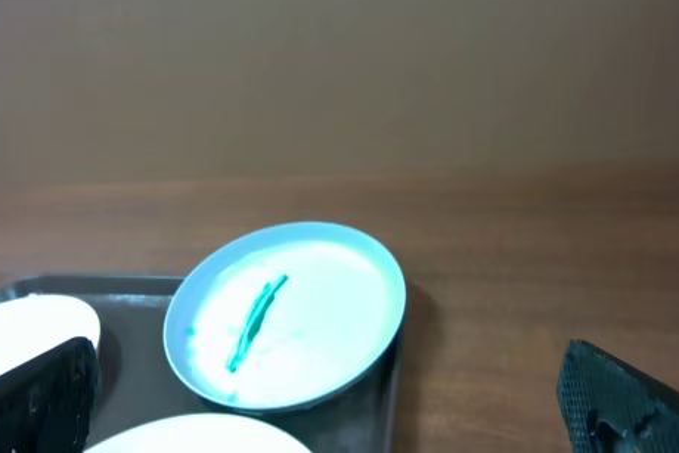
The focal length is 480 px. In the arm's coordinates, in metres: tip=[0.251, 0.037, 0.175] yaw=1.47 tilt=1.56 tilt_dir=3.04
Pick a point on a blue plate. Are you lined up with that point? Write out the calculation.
Blue plate: at (290, 313)
Going straight down, the gripper lands: below the picture
Gap right in the picture: about -0.053 m
Gap up in the picture: about 0.226 m
Picture right, in the arm's axes = (cos(yaw), sin(yaw)) = (cos(1.47), sin(1.47)) = (0.101, 0.995)
Picture up, in the arm's axes = (-sin(yaw), cos(yaw)) = (-0.995, 0.101)
Move = gap right * picture right + gap up * picture up = -0.053 * (0.101, 0.995) + 0.226 * (-0.995, 0.101) = (-0.230, -0.030) m
Goal = tip + move = (0.251, 0.037) + (-0.230, -0.030) = (0.021, 0.007) m
Distance to move = sqrt((-0.230)^2 + (-0.030)^2) = 0.232 m
Lined up (within 0.02 m)? 0.232 >= 0.02, so no
